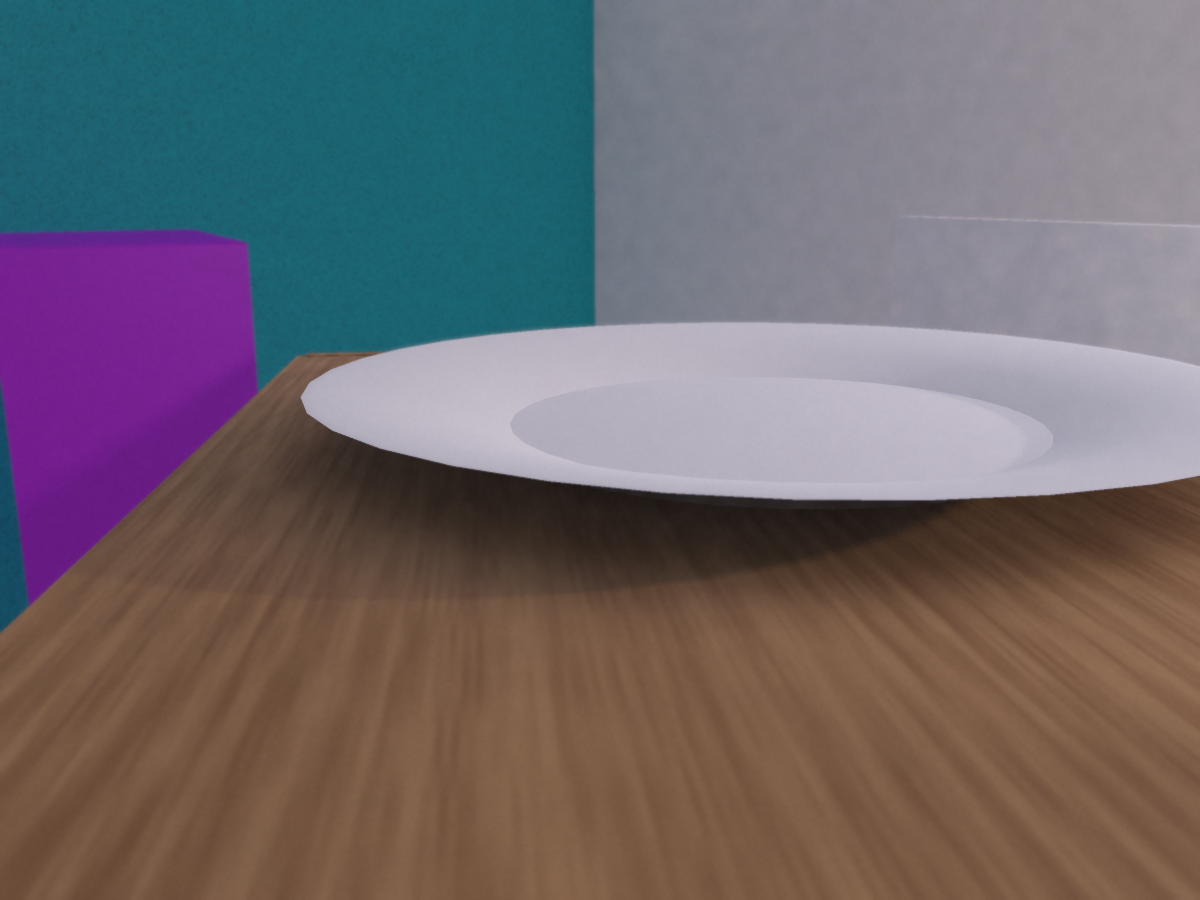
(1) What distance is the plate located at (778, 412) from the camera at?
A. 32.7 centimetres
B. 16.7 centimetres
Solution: A
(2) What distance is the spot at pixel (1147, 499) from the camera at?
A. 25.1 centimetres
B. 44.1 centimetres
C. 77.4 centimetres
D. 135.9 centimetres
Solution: A
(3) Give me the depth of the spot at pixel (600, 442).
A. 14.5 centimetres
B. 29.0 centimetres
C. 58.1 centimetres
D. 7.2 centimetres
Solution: B
